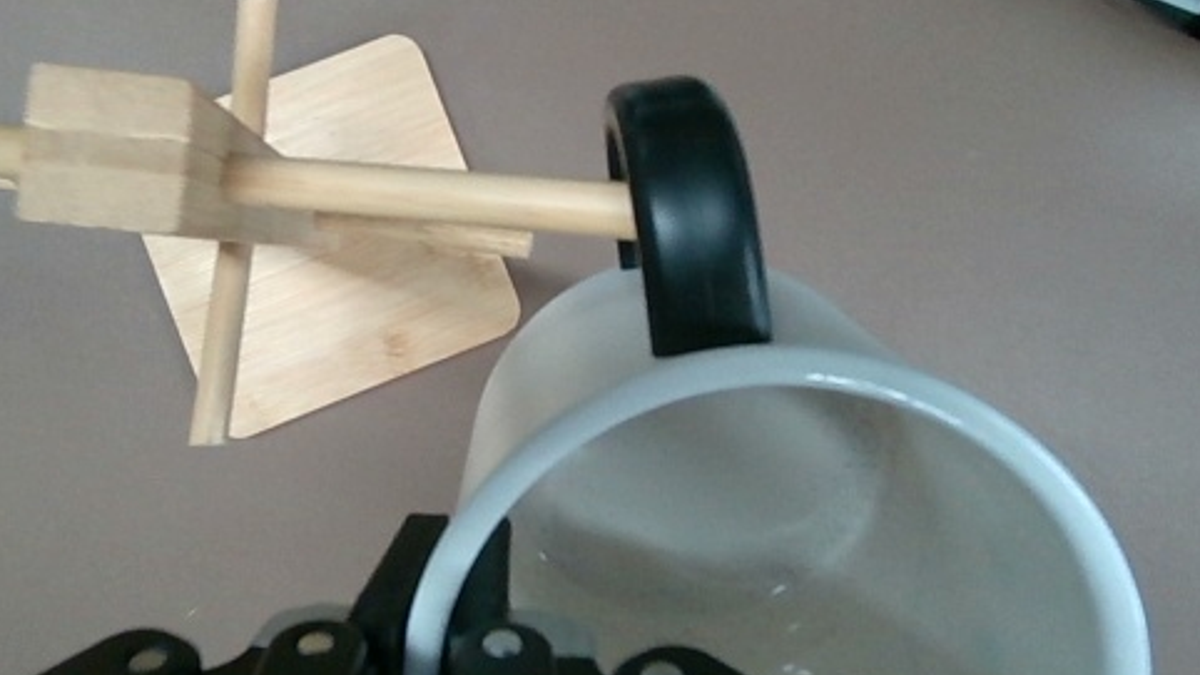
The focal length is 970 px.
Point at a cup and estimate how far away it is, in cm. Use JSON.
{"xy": [787, 504], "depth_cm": 18.9}
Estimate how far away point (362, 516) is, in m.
0.487
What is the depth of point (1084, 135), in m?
0.529
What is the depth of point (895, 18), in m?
0.521
